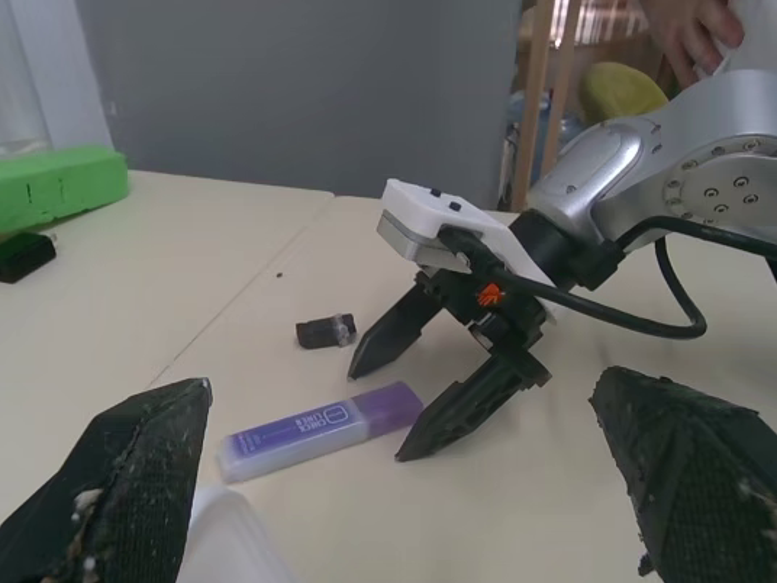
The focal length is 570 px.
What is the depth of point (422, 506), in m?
0.268
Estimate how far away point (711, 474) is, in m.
0.070
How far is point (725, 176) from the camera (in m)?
0.247
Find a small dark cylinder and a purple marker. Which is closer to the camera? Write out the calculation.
Small dark cylinder: pixel (326, 329), depth ≈ 37.1 cm
Purple marker: pixel (321, 428), depth ≈ 29.7 cm
Comparison: 29.7 < 37.1
Closer to the camera: purple marker
